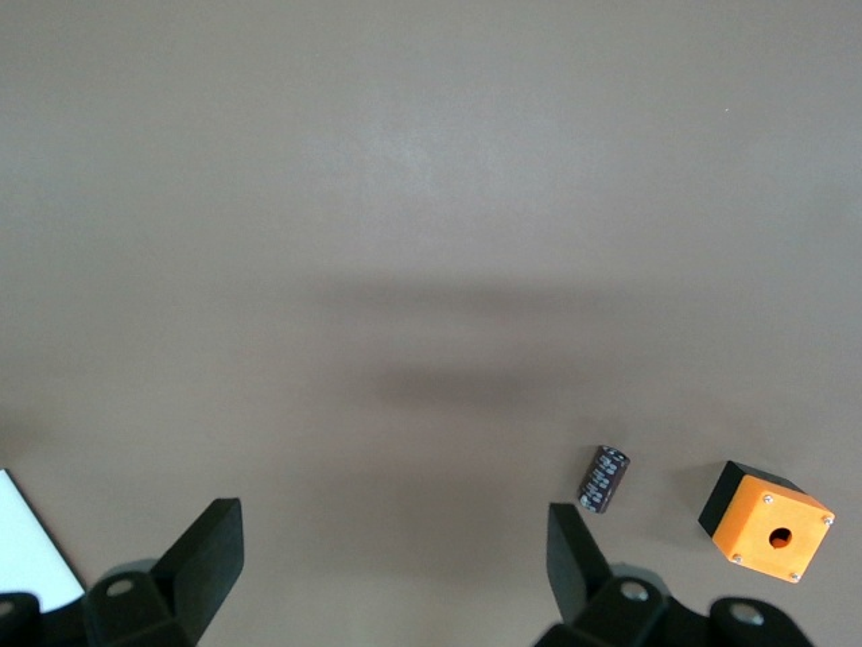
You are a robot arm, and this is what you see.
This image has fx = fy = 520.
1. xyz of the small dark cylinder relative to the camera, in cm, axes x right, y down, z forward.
(17.0, 15.1, 51.0)
